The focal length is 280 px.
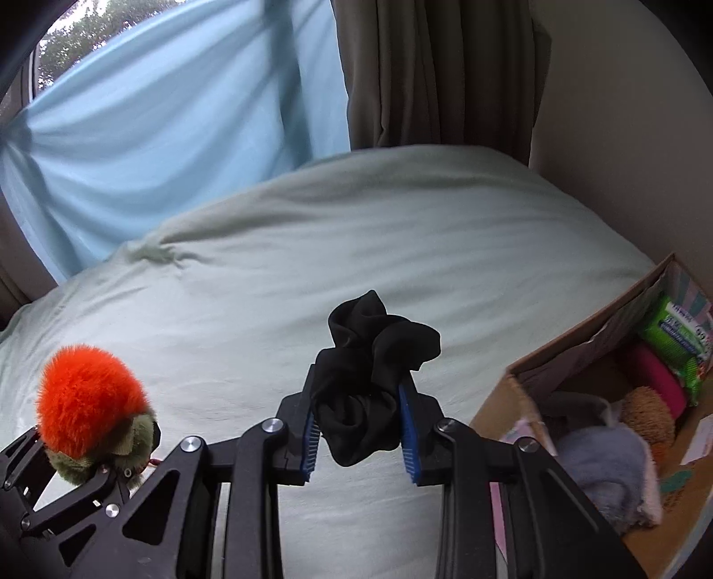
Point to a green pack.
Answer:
[678,339]

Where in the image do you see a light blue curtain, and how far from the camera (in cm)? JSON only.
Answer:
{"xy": [178, 134], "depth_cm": 52.3}

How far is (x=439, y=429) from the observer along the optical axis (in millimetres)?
73

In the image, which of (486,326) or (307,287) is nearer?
(486,326)

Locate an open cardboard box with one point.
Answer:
(535,370)

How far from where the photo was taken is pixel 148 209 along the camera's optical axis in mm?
618

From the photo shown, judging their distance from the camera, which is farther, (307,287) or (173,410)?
(307,287)

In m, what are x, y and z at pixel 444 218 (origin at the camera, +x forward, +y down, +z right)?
(0.370, -0.128, 0.129)

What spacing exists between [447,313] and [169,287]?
380mm

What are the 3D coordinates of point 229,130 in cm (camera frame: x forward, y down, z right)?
(58.2, -48.8, -35.1)

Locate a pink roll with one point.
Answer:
(655, 379)

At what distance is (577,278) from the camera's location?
263mm

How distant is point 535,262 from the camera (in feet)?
0.953

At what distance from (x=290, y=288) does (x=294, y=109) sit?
623 millimetres

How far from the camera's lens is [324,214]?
1.322 ft

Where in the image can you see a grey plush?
(611, 472)

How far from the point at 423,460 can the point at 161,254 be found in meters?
0.505

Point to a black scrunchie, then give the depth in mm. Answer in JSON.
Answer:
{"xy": [374, 356], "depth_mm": 106}

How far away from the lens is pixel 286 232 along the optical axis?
38.6cm

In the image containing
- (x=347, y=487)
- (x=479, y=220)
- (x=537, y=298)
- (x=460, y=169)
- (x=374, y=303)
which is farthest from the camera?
(x=460, y=169)

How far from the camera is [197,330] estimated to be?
0.907 feet

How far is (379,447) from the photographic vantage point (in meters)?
0.092

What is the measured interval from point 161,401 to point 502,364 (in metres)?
0.332
